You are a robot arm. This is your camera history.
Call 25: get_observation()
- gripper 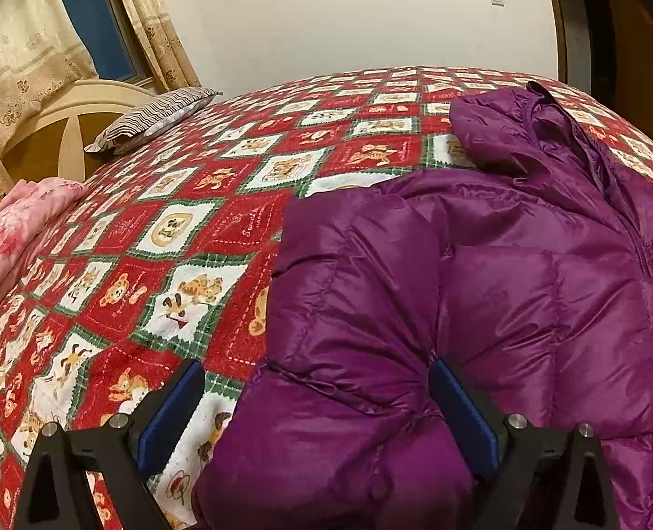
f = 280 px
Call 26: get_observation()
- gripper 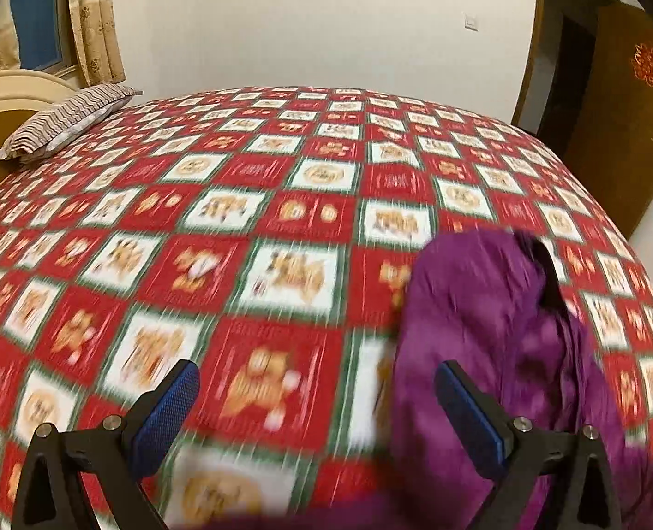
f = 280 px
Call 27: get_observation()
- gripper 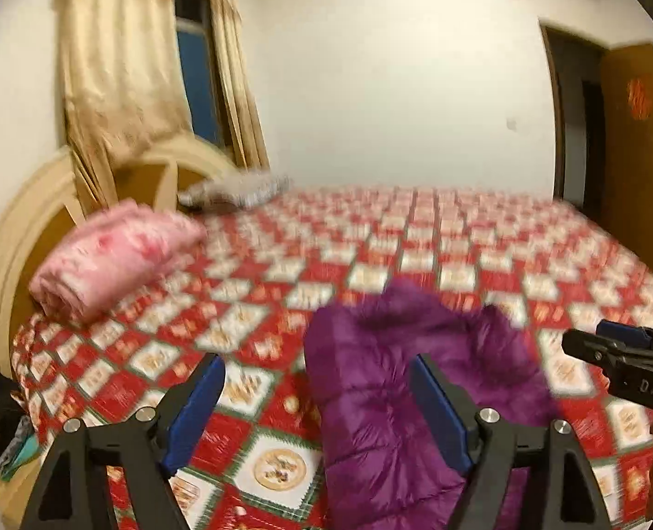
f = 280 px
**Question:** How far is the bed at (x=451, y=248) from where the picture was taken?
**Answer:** 26.9 inches.

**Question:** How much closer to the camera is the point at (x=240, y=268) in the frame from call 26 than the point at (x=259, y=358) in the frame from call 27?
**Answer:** 5.4 inches.

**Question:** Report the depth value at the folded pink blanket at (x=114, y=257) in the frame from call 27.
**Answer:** 22.8 inches.

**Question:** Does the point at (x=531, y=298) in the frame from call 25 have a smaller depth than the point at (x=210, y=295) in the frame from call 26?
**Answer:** Yes.

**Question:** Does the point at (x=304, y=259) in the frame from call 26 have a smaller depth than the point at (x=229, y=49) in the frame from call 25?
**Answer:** Yes.

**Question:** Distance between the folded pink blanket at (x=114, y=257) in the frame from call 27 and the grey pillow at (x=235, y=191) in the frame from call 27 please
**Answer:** 31.3 inches.

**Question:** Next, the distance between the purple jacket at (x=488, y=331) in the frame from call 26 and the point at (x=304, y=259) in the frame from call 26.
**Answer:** 6.7 inches.

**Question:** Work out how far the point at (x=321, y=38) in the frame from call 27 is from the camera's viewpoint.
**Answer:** 70.6 inches.

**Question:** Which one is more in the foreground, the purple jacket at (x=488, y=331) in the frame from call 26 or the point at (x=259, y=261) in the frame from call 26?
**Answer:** The purple jacket at (x=488, y=331) in the frame from call 26.

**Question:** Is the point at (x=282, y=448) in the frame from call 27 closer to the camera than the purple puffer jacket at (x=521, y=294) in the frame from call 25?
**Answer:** No.

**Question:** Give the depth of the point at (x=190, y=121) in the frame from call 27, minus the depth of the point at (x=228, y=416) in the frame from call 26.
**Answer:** 49.2 inches.

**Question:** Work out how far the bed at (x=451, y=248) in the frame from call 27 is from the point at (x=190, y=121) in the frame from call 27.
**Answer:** 62.0 inches.

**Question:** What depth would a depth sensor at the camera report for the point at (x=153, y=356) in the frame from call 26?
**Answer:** 7.5 inches.

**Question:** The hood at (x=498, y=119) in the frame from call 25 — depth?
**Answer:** 7.9 inches.

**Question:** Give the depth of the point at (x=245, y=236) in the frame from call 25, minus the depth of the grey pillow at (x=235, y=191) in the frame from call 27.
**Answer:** -42.4 inches.

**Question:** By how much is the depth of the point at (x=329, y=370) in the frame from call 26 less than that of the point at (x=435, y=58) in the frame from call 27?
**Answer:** 58.4 inches.

